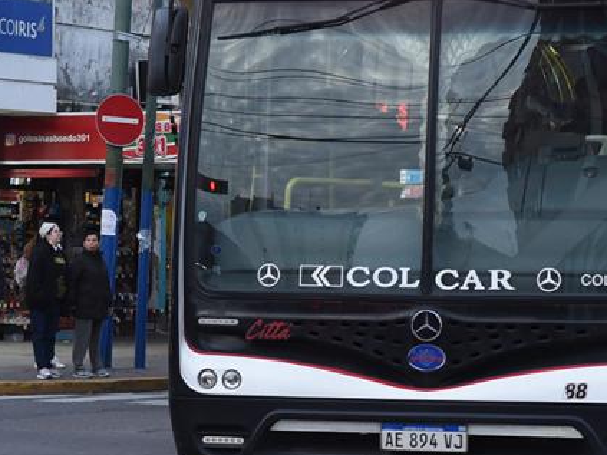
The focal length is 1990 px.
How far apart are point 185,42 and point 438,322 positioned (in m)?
2.02

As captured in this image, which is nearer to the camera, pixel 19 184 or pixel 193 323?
pixel 193 323

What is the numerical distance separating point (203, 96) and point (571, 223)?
193 cm

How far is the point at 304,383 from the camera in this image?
9640mm

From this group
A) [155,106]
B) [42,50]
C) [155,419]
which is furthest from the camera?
[42,50]

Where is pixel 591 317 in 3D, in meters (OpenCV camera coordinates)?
(1.36, 0.43, 9.39)

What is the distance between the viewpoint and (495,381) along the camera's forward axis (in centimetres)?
943

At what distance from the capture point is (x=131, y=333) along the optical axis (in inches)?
1187

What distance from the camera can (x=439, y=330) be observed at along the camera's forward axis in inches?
374

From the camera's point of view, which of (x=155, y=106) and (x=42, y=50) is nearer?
(x=155, y=106)

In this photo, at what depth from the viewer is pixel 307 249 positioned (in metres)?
9.69

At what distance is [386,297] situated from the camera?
954 centimetres

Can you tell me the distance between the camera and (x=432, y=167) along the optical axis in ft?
31.5

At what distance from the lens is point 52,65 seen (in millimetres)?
29294

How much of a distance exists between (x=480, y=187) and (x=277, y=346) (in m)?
1.25

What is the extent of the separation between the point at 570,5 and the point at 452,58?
2.07ft

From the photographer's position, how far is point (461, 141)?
9.61 metres

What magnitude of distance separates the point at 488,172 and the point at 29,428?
26.6 ft

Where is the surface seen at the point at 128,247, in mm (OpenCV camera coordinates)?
(-2593, 297, 29478)

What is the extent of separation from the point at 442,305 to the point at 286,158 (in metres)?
1.06

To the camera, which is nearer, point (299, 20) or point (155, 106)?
point (299, 20)

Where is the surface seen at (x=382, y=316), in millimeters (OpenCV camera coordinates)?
(378, 426, 9537)

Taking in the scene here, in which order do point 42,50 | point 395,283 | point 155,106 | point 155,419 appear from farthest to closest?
point 42,50 → point 155,106 → point 155,419 → point 395,283
